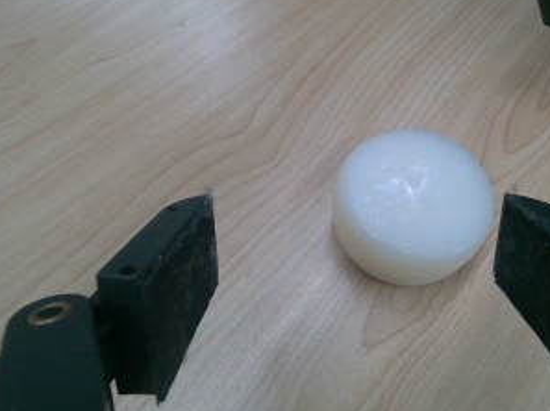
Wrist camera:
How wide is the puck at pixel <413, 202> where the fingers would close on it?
63 millimeters or so.
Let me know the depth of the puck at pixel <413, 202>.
About 155 millimeters.
